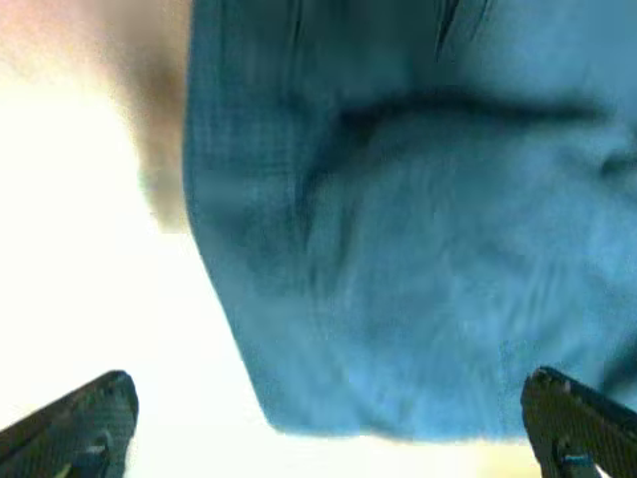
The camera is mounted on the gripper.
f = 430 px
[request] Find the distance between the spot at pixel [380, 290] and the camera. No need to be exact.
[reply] Roughly 8 inches.
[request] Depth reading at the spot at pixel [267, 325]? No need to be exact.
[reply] 8 inches from the camera.
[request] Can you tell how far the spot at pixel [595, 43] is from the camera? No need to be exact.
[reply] Maybe 8 inches.
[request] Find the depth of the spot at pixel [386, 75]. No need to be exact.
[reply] It's 7 inches away.
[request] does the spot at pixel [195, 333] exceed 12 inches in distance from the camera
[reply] no
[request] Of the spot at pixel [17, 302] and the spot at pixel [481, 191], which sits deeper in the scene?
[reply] The spot at pixel [481, 191] lies farther out.
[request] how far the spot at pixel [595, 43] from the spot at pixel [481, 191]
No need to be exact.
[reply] It's about 3 inches.
